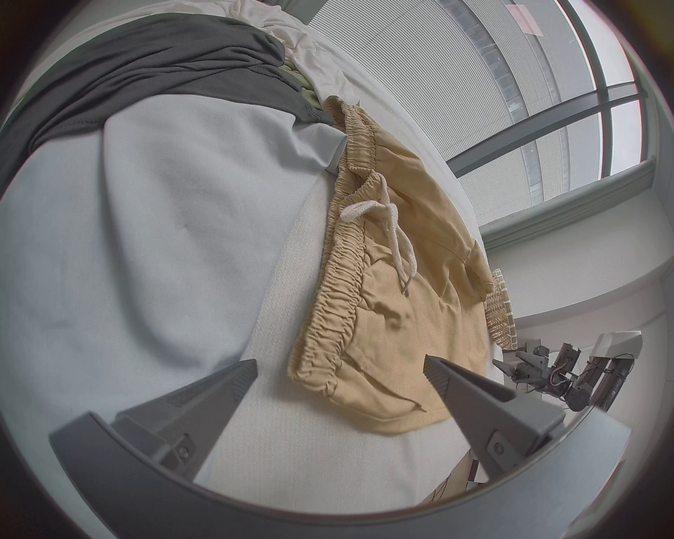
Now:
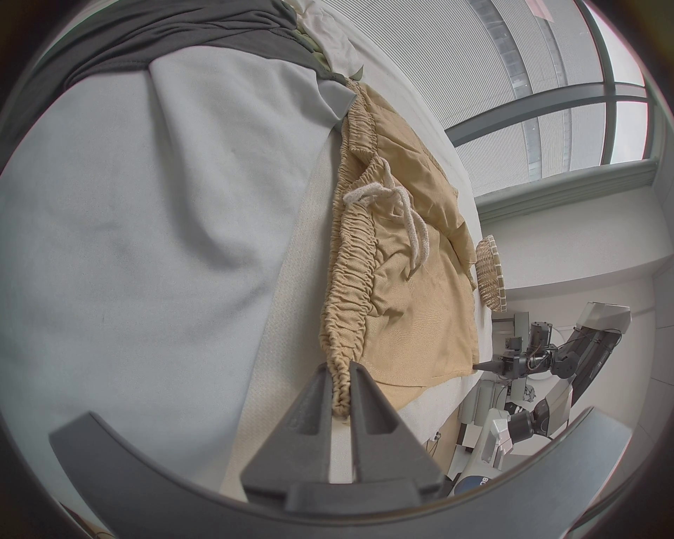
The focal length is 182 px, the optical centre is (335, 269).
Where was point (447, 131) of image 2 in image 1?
[447, 162]
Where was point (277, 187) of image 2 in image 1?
[239, 265]
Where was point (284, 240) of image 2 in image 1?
[247, 327]
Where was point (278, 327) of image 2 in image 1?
[243, 418]
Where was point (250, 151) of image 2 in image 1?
[204, 226]
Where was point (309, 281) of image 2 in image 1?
[279, 367]
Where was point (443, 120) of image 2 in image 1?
[443, 151]
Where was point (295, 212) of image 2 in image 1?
[262, 291]
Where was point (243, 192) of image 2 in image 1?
[194, 279]
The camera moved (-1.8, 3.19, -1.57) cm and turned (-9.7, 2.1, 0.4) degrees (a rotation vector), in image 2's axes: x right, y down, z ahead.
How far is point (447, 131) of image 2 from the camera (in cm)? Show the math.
In image 1: (447, 162)
Lens distortion: too large to triangulate
Estimated depth ~ 103.1 cm
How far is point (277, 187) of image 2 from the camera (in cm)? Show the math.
In image 1: (239, 265)
Lens distortion: too large to triangulate
Estimated depth ~ 9.8 cm
